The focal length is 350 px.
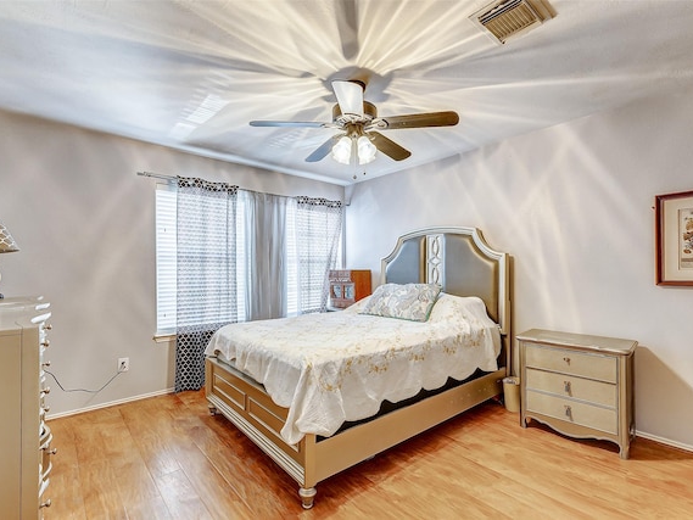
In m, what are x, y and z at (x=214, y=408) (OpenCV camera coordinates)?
(-1.12, 1.27, 3.01)

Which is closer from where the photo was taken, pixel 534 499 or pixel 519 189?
pixel 534 499

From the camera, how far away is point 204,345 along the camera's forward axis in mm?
3699

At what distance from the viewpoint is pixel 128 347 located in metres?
3.36

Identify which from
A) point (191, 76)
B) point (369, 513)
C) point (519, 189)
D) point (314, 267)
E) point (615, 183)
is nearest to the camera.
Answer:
point (369, 513)

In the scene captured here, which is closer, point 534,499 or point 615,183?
point 534,499

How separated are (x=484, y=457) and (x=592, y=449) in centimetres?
78

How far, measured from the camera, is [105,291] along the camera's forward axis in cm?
325

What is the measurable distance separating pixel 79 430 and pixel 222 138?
269 centimetres

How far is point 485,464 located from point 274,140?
3141 millimetres

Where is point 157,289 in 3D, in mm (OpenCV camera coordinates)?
(-1885, 294, 3552)

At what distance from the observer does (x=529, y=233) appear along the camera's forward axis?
10.4 feet

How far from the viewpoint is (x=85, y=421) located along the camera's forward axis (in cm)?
293

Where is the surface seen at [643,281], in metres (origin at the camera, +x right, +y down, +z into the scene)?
(2.21, 0.16, 2.53)

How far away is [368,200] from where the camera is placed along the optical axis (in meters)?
4.78

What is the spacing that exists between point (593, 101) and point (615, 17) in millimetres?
1019

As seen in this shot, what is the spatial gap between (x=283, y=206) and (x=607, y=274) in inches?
134

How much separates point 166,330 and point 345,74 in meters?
2.96

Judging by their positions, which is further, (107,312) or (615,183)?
(107,312)

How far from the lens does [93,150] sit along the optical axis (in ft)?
10.5

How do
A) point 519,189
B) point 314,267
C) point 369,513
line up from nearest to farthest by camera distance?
1. point 369,513
2. point 519,189
3. point 314,267

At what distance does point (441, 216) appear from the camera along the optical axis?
3867 mm

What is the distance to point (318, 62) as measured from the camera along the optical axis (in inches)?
80.7
